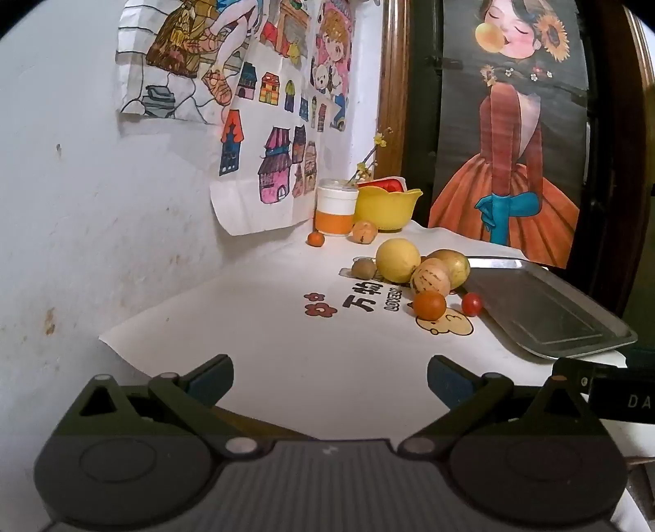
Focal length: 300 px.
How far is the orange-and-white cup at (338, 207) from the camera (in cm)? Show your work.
True size ≈ 7.5 cm
Edge pixels: (316, 206), (354, 209)
Size in the image = √((354 − 316)² + (209 − 206)²) = 38 px
Distance from the camera = focal length × true size / size in the image = 300 × 7.5 / 38 = 59.2 cm
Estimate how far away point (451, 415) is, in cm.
6.8
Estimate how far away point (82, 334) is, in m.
0.17
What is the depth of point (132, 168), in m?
0.20
